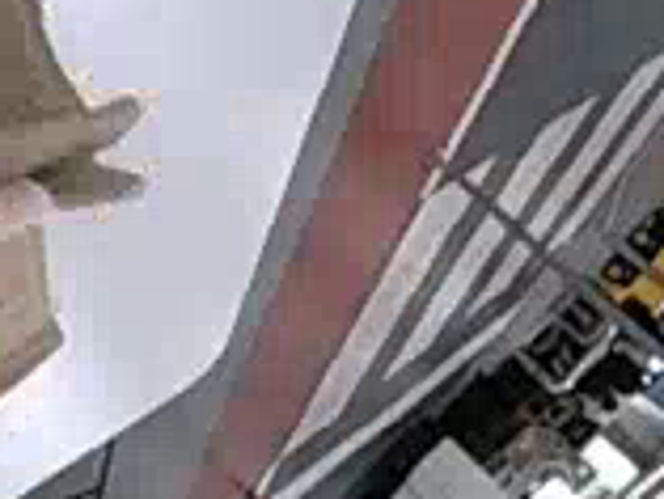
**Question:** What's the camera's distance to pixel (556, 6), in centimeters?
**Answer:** 347.3 centimeters or so.

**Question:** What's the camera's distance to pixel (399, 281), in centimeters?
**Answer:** It's about 459.5 centimeters away.

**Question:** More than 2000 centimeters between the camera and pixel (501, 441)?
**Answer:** No

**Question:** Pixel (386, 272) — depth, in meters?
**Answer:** Maybe 4.289 meters.

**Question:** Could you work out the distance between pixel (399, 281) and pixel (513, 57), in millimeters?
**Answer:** 1430 millimeters

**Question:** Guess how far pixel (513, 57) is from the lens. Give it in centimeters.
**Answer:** It's 352.5 centimeters away.

